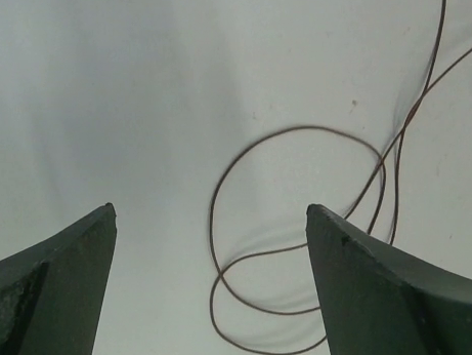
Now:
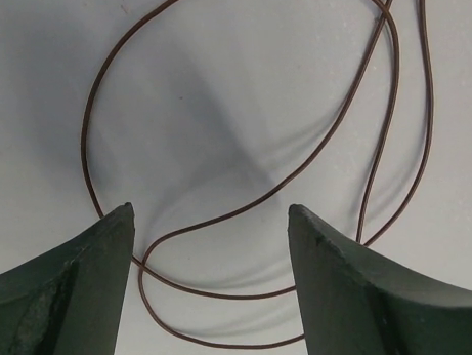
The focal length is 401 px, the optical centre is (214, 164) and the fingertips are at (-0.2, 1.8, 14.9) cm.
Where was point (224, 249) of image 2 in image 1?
[275, 277]
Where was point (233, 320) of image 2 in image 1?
[268, 332]
